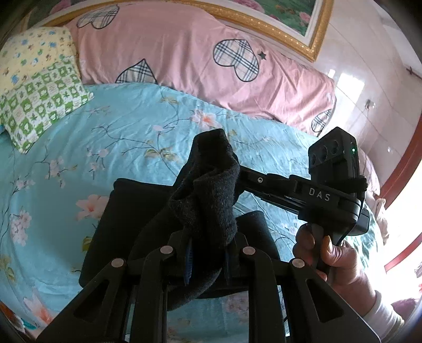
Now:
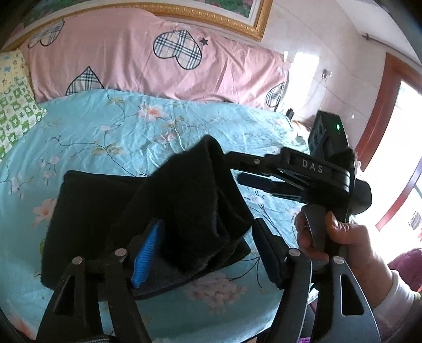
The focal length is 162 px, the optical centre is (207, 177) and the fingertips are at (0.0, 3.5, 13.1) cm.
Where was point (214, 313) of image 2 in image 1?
[242, 324]
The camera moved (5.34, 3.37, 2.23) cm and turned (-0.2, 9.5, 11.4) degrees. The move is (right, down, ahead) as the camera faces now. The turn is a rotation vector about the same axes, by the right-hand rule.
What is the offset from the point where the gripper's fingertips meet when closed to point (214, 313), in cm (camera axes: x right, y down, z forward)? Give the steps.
Match in image 1: (242, 324)
Lens distortion: too large to triangulate
Depth ≈ 13.5 cm
Right of the camera ≈ 0.8 cm
Down from the camera ≈ 15.3 cm
Offset = (right, down, depth) - fingertips = (0.8, 15.3, 13.5) - (0.0, 3.5, 13.1) = (0.8, 11.8, 0.4) cm
If I closed now, would that point be between the fingertips? no
